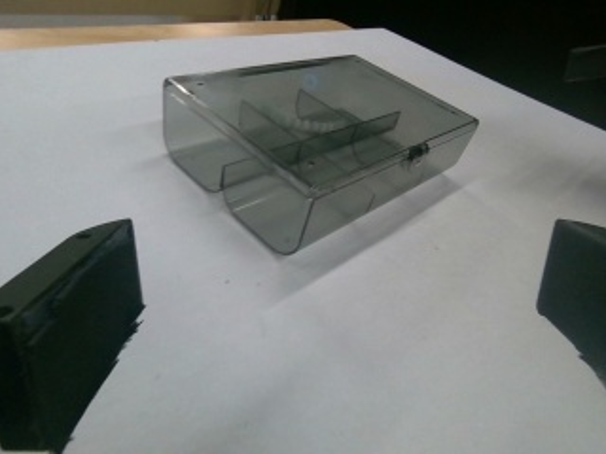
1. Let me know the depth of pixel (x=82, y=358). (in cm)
around 6.9 centimetres
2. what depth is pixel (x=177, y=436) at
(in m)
around 0.140 metres
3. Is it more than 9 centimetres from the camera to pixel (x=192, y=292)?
yes
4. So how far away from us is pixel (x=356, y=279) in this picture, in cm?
around 21.8 centimetres
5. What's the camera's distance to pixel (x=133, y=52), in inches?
around 14.7 inches
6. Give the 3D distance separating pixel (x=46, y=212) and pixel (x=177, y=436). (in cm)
around 13.2 centimetres
